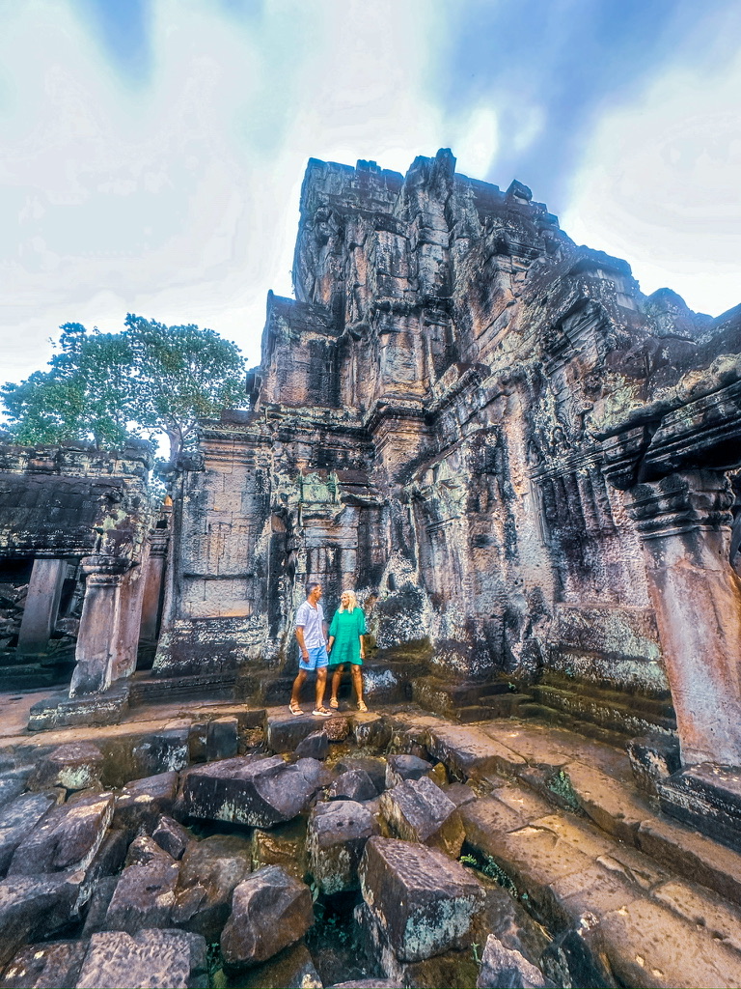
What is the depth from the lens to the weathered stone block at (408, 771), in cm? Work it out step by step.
Opposite edges: (385, 770), (431, 770)
Physical size parallel to the image plane ≈ 35.2 cm
Size in the image = 431 - 385 = 46 px
Focal length ≈ 400 px
Distance from the camera = focal length · physical size / size in the image = 400 · 35.2 / 46 = 306.1 cm
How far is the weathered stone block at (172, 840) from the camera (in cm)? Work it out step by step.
Opposite edges: (157, 823), (188, 846)
Physical size parallel to the image plane ≈ 24.8 cm
Size in the image = √((188 - 157)² + (846 - 823)²) = 39 px
Distance from the camera = focal length · physical size / size in the image = 400 · 24.8 / 39 = 254.4 cm
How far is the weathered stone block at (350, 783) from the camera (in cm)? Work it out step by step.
Opposite edges: (328, 790), (378, 793)
Physical size parallel to the image plane ≈ 36.7 cm
Size in the image = √((378 - 328)² + (793 - 790)²) = 50 px
Distance from the camera = focal length · physical size / size in the image = 400 · 36.7 / 50 = 293.6 cm
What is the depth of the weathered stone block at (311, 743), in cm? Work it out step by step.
Opposite edges: (293, 751), (328, 751)
Physical size parallel to the image plane ≈ 32.4 cm
Size in the image = 328 - 293 = 35 px
Distance from the camera = focal length · physical size / size in the image = 400 · 32.4 / 35 = 370.3 cm
